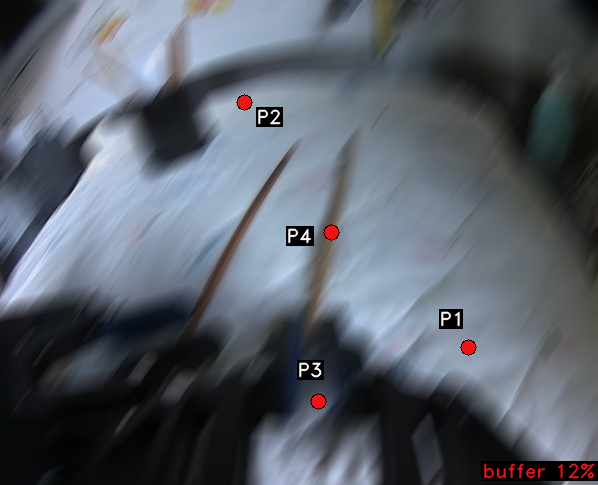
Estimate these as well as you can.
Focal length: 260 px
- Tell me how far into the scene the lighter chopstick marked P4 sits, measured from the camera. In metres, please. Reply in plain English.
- The depth of the lighter chopstick marked P4 is 0.163 m.
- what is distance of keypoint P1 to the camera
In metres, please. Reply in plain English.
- In camera coordinates, keypoint P1 has a depth of 0.098 m.
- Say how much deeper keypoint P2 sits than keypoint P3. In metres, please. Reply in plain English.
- The distance from the camera to keypoint P2 minus the distance to keypoint P3 comes out to 0.335 m.
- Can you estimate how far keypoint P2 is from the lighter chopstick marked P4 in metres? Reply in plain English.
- From the lighter chopstick marked P4 to keypoint P2 it is 0.395 m.
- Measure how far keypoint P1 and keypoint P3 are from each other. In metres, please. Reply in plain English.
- The distance of keypoint P1 from keypoint P3 is about 0.076 m.
